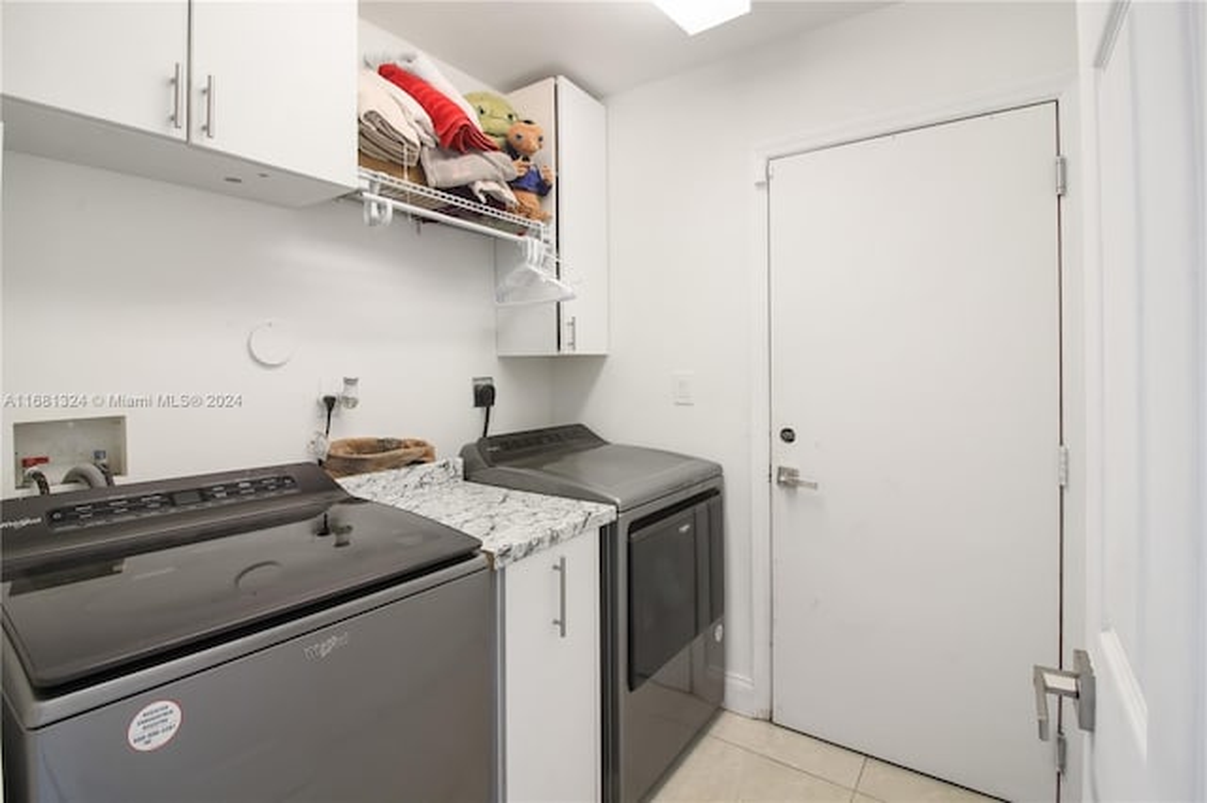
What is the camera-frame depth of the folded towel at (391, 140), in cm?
156.1
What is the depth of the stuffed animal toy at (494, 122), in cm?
202.5
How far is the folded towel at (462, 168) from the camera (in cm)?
174.4
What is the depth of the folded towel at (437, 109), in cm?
170.9
